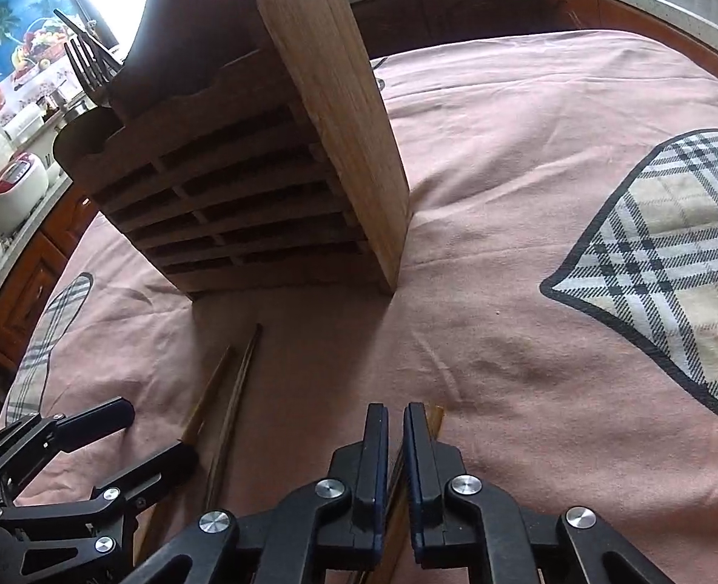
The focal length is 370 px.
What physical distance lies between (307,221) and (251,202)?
24 millimetres

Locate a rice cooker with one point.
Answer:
(14,193)

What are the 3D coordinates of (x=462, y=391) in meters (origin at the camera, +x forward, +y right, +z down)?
(0.127, 0.037, 0.035)

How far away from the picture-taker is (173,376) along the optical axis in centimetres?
18.6

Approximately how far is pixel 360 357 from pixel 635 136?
0.699 ft

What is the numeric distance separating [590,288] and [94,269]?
43.7 cm

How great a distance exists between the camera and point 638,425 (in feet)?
0.301

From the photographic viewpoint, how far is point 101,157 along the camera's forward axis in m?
0.132

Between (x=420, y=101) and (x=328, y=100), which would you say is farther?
(x=420, y=101)

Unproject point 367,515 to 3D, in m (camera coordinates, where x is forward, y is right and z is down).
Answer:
(0.069, 0.001, 0.047)

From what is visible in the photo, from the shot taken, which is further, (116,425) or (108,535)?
(116,425)

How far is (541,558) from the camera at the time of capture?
0.055 metres

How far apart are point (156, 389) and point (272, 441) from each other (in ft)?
0.303

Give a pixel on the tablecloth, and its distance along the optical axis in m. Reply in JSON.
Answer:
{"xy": [534, 241], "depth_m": 0.155}

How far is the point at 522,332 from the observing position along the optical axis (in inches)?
5.17

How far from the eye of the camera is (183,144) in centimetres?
12.0

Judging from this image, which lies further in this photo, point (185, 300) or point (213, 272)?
point (185, 300)

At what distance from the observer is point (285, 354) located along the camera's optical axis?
0.546ft

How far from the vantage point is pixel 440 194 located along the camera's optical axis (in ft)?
0.642
